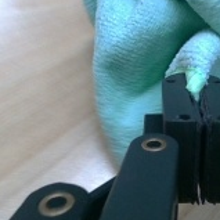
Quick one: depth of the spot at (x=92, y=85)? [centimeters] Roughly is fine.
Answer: Roughly 19 centimeters from the viewpoint.
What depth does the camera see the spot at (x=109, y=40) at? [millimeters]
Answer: Close to 135 millimeters.
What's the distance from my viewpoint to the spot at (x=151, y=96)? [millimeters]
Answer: Its depth is about 141 millimeters.
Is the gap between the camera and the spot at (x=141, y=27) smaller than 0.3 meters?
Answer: Yep.
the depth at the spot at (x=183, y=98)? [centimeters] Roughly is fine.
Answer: I'd estimate 9 centimeters.
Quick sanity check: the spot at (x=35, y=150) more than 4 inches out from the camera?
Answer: Yep.
